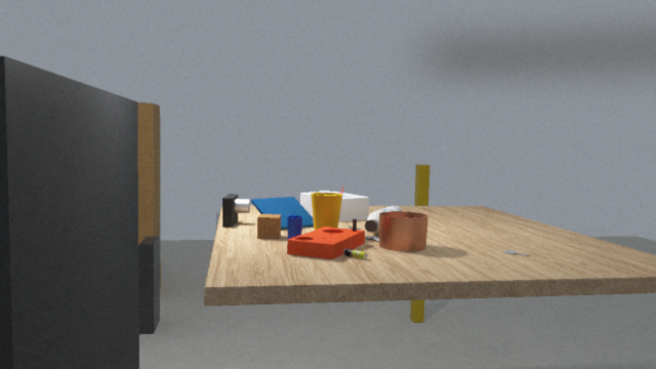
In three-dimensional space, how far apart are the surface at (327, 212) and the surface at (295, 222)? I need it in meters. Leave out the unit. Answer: 0.101
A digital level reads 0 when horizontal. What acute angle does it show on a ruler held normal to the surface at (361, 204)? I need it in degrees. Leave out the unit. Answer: 0
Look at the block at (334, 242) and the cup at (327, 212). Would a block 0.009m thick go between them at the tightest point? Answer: Yes
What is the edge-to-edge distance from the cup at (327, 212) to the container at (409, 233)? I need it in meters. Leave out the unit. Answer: 0.113
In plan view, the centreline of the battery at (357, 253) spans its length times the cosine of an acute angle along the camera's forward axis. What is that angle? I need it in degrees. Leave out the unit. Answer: 49
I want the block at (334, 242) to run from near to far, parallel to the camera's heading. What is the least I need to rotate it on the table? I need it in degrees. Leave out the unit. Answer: 23
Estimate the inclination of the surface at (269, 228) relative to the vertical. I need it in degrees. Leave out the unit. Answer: 0
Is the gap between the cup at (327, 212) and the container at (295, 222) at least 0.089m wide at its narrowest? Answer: No
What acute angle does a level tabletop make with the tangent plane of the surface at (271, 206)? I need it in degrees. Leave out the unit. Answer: 27
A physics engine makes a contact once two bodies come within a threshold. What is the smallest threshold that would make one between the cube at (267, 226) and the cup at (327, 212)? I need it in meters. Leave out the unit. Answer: 0.075
